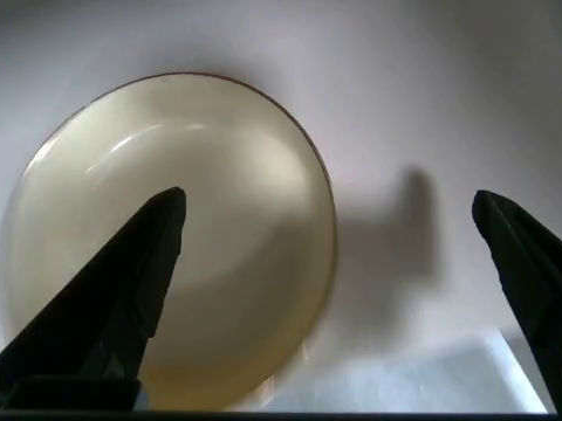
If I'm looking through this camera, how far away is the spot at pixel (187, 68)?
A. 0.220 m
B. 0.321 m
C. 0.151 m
A
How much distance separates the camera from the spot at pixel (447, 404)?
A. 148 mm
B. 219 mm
A
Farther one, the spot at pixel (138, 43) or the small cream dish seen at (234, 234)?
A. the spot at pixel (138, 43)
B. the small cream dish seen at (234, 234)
A
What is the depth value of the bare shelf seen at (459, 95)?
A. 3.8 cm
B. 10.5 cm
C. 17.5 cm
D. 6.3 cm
C
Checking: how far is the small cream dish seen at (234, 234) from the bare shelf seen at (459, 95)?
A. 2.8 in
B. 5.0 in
B
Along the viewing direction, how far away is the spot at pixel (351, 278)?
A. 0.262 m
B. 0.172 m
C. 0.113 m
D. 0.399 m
B
